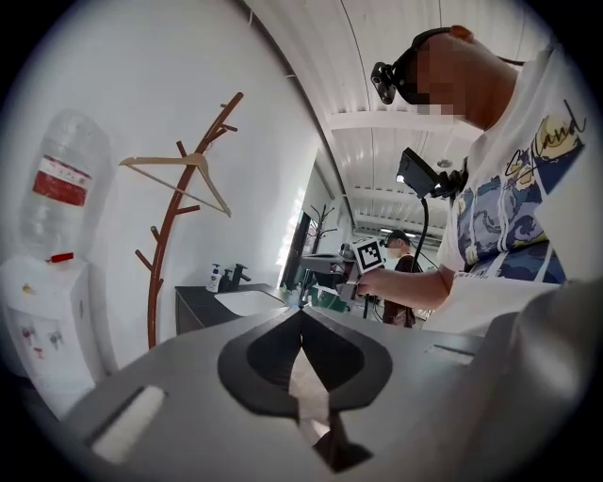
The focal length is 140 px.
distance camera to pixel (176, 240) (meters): 0.59
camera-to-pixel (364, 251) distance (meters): 0.29
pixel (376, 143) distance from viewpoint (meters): 1.71
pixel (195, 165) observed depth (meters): 0.38
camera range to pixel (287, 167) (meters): 1.28
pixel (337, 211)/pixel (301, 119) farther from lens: pixel (337, 211)
